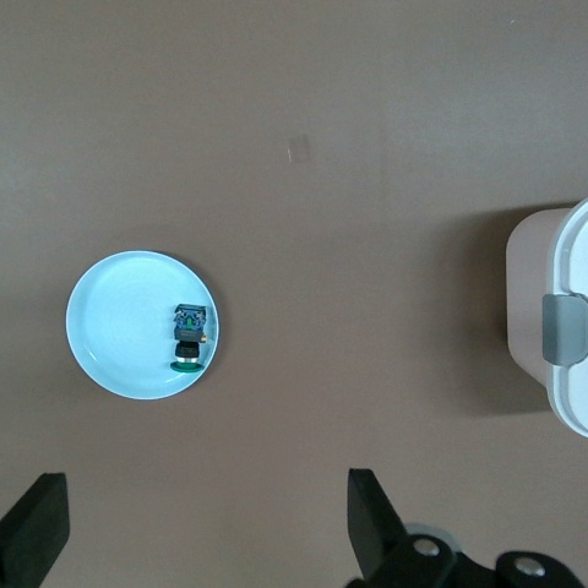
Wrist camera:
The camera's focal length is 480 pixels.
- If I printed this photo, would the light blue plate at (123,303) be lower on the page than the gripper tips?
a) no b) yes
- a)
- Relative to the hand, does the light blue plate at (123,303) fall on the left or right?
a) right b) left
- b)
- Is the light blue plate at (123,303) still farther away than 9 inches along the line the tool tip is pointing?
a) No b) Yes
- b)
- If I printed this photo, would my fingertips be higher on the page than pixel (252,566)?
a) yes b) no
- a)
